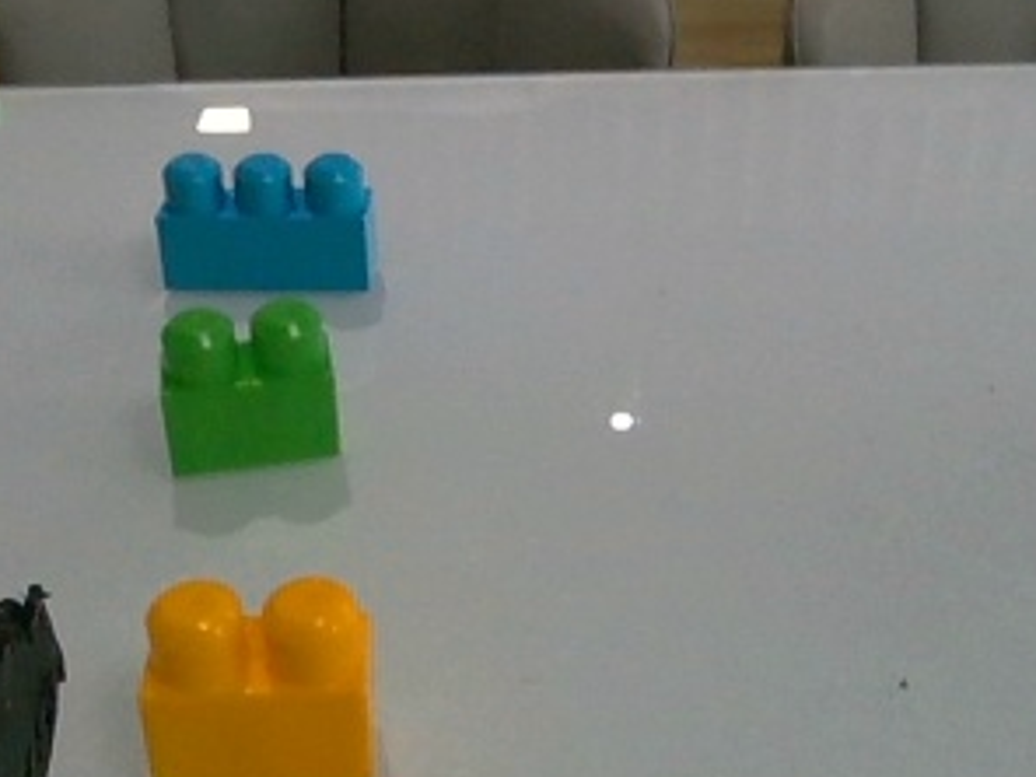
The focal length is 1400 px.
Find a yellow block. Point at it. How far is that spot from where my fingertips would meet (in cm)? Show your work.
Where the fingertips would meet: at (581, 577), depth: about 10.2 cm
Yellow block: at (257, 687), depth: about 37.8 cm
Ahead = object depth - fingertip depth = 37.8 - 10.2 = 27.6 cm
Right of the fingertips: about -6.3 cm
Down from the fingertips: about 8.8 cm
Straight-line distance = sqrt(ahead^2 + right^2 + down^2) = sqrt(27.6^2 + (-6.3)^2 + 8.8^2) = 29.6 cm
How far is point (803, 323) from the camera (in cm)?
61.7
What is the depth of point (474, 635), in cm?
45.4
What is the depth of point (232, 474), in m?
0.530
